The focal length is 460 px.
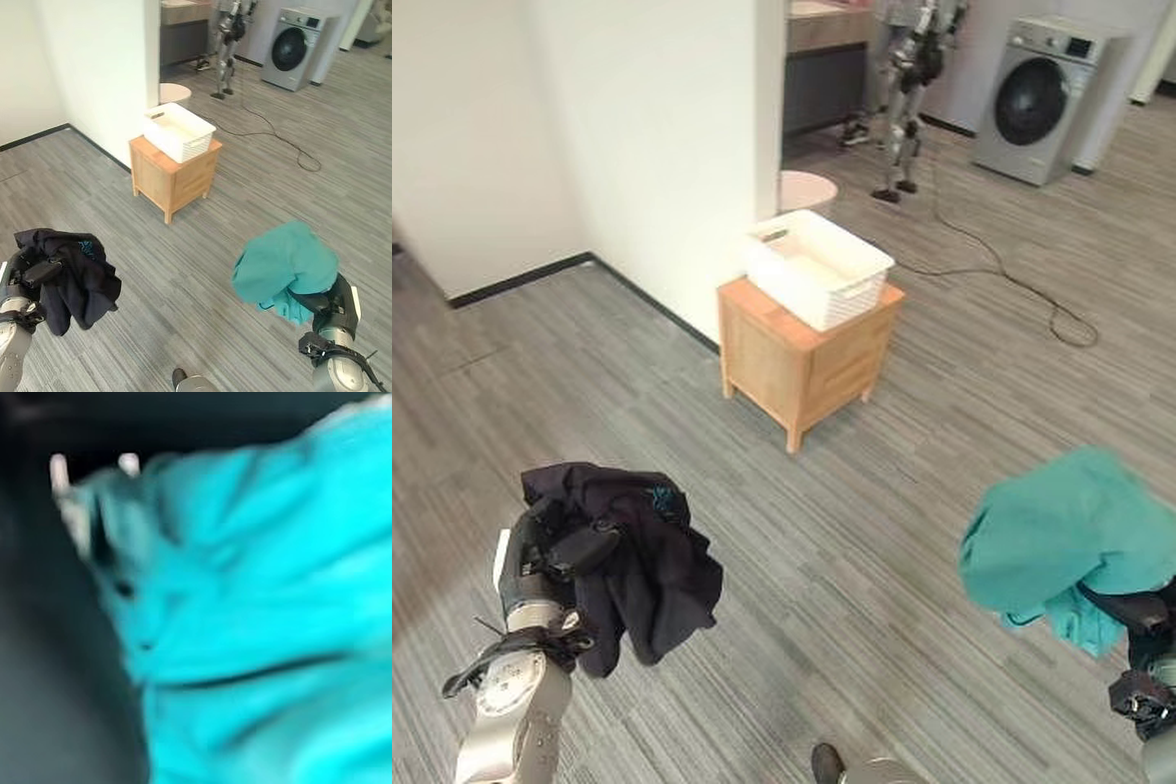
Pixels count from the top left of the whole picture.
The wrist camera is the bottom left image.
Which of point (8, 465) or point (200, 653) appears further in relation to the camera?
point (200, 653)

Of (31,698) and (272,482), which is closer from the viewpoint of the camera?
(31,698)

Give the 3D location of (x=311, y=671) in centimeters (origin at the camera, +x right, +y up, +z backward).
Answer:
(2.7, -1.9, -11.1)

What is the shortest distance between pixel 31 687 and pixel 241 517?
5.8 cm

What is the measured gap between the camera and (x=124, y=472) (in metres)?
0.105

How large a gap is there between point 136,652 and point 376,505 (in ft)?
0.215

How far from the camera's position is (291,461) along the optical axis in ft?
0.349

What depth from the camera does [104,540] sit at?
104mm

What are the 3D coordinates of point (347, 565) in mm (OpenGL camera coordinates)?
(34, 5, -108)

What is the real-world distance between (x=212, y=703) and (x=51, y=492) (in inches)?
2.52

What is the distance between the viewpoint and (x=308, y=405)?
0.083m

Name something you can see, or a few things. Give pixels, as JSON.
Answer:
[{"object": "teal cloth", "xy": [342, 685]}]

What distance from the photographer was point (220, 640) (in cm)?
10.8

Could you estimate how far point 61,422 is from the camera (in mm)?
73

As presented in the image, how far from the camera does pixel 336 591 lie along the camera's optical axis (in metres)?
0.109

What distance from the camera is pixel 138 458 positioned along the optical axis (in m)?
0.102

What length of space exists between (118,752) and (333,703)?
52 mm

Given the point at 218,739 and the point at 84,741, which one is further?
the point at 218,739
